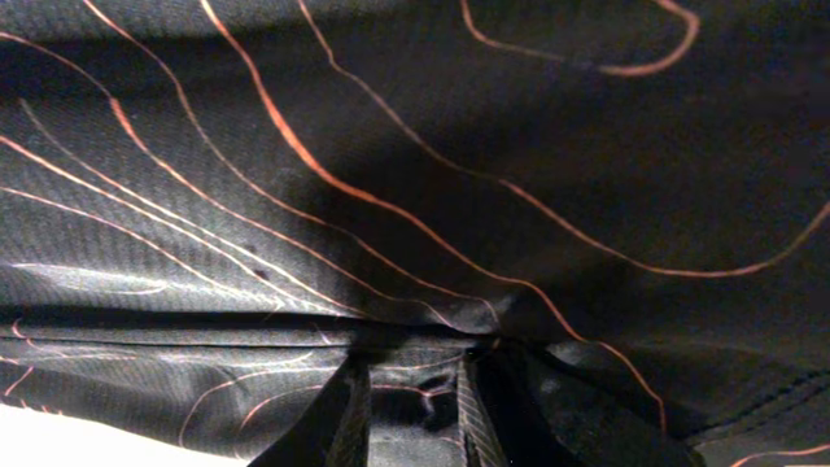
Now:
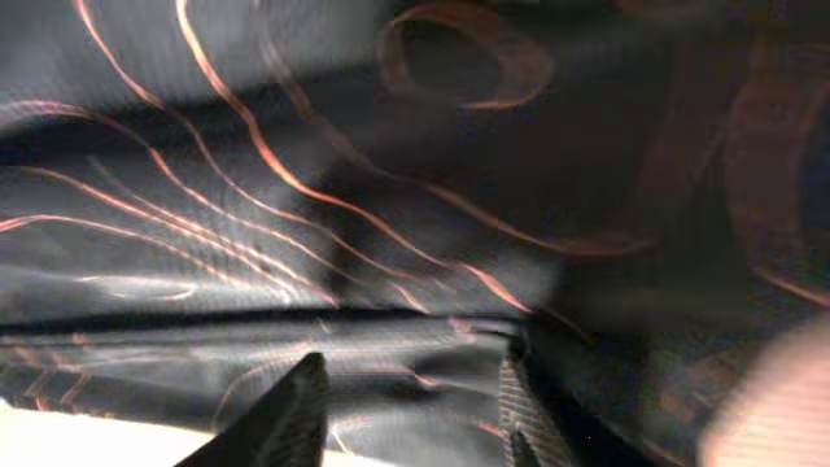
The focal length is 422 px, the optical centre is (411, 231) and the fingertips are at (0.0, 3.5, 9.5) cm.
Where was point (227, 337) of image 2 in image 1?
[204, 342]
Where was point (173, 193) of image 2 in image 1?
[137, 165]
